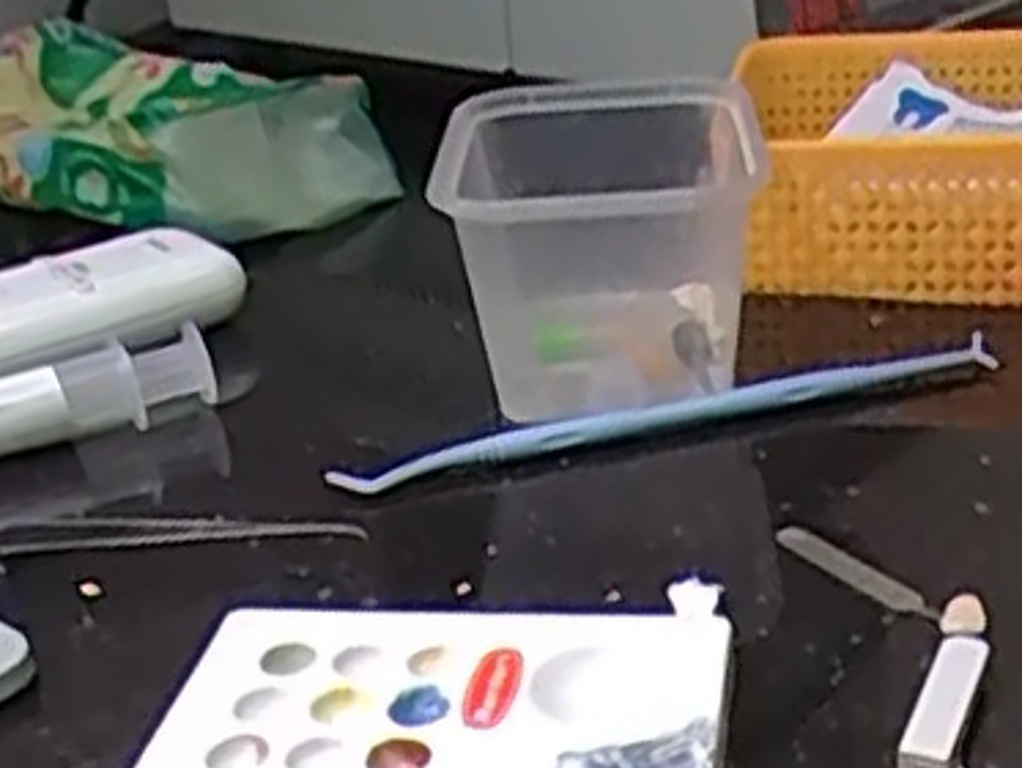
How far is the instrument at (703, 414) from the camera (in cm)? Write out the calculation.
Opposite edges: (327, 486), (990, 346)
Actual span ≈ 16.2 cm
Apparent span = √((990 - 327)² + (486 - 346)²) = 678 px
Focal length ≈ 1610 px
Distance from the camera = focal length × actual span / apparent span = 1610 × 16.2 / 678 = 38.5 cm
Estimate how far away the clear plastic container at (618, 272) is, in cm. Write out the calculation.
Opposite edges: (426, 182), (763, 179)
Actual span ≈ 8.8 cm
Apparent span = √((763 - 426)² + (182 - 179)²) = 337 px
Distance from the camera = focal length × actual span / apparent span = 1610 × 8.8 / 337 = 42.0 cm
